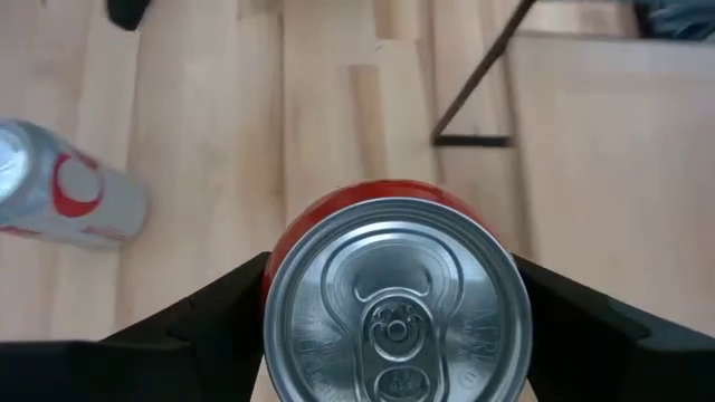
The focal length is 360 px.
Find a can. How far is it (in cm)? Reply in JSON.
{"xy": [73, 201], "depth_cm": 21.6}
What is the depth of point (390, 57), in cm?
36.2
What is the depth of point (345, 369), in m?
0.07
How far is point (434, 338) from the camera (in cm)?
7.4
